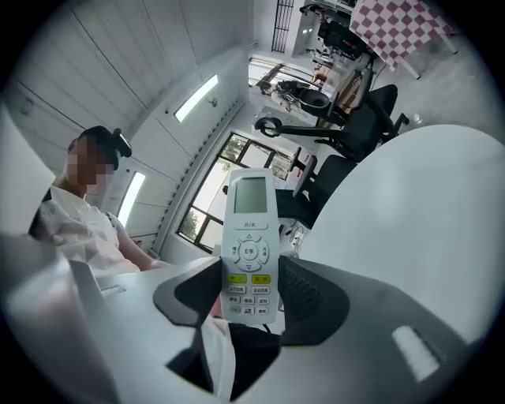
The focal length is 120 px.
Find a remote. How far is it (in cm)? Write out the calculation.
Pixel: (248, 241)
Opposite edges: (220, 246), (279, 246)
Size in pixels = 279 - 220 = 59 px
Actual size ≈ 4.9 cm
Depth = focal length × actual size / size in pixels = 120 × 4.9 / 59 = 10.0 cm
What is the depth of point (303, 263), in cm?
7.2
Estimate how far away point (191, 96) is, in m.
1.47
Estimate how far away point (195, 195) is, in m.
3.24
